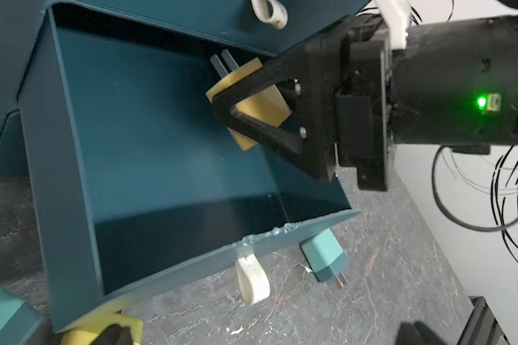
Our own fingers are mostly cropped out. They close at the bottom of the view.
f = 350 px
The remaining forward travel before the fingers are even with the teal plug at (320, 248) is 233 mm.
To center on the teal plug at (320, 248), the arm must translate right.
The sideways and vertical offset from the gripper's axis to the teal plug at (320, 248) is 64 mm right and 187 mm down.
